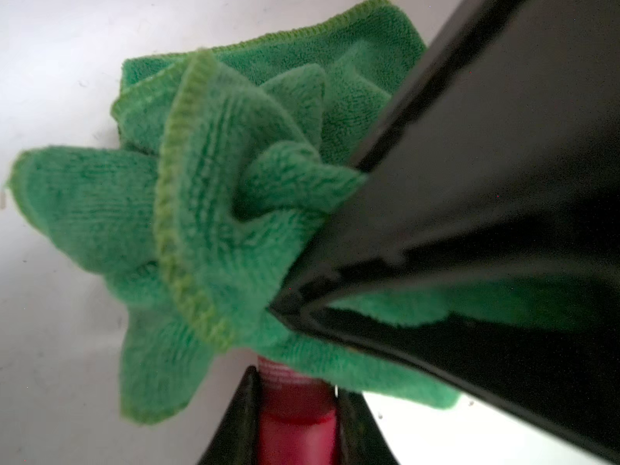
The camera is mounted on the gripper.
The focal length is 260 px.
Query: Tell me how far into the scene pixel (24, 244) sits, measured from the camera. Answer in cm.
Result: 9.5 centimetres
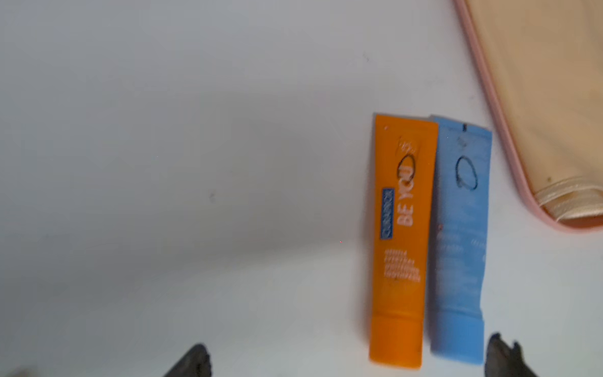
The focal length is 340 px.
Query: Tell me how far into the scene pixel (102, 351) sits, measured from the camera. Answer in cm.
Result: 20.4 centimetres
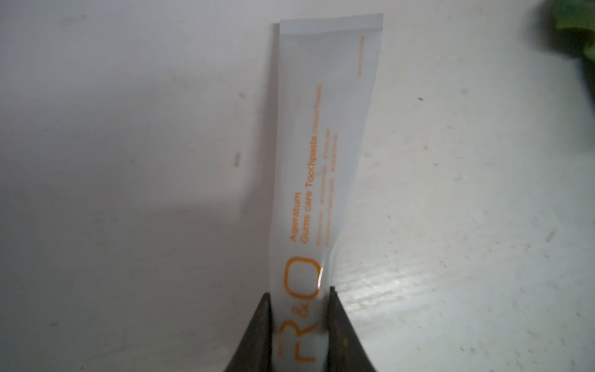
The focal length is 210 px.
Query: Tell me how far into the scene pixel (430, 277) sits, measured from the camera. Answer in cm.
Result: 11.2 centimetres
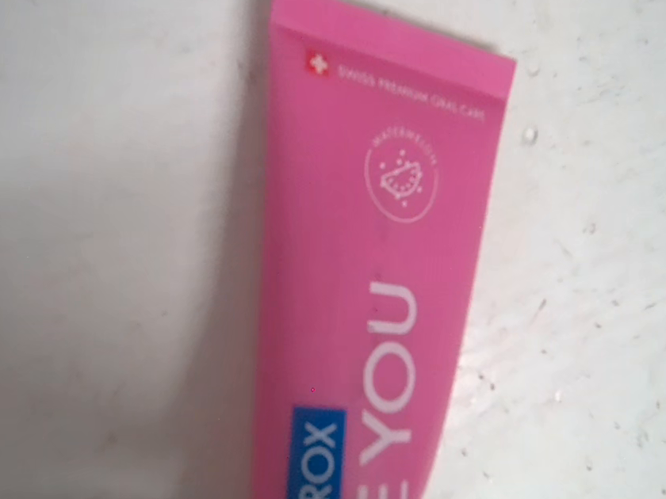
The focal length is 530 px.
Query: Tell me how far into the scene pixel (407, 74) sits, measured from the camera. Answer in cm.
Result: 8.6 centimetres
